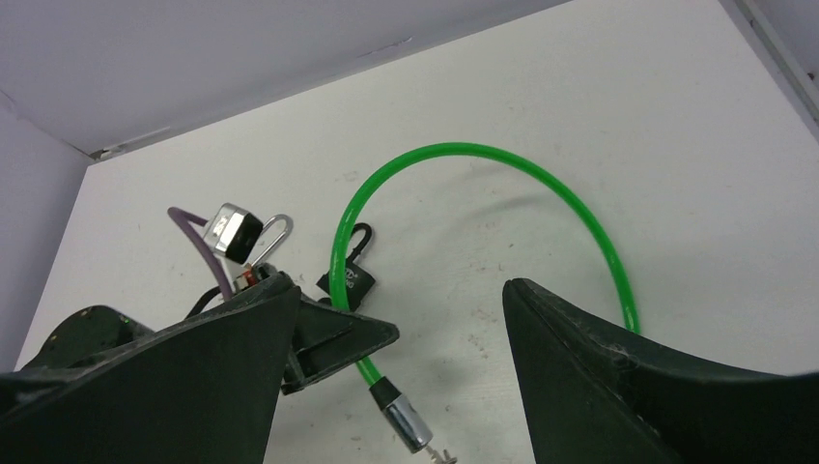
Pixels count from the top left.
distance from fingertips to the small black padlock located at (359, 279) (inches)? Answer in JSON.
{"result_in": 14}
